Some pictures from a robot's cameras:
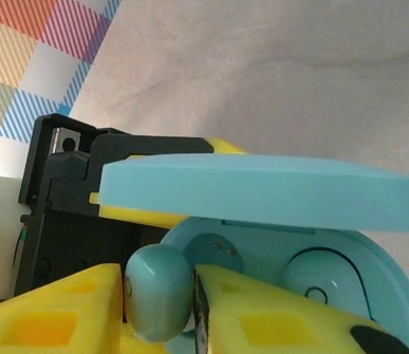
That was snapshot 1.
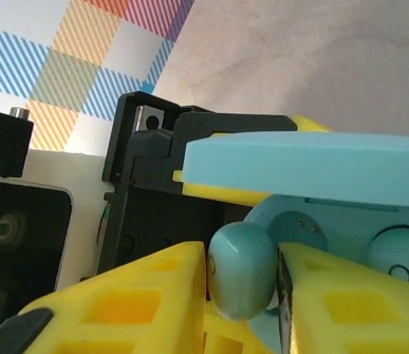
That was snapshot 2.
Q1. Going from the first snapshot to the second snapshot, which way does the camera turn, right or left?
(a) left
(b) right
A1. a

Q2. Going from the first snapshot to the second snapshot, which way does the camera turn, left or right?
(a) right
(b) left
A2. b

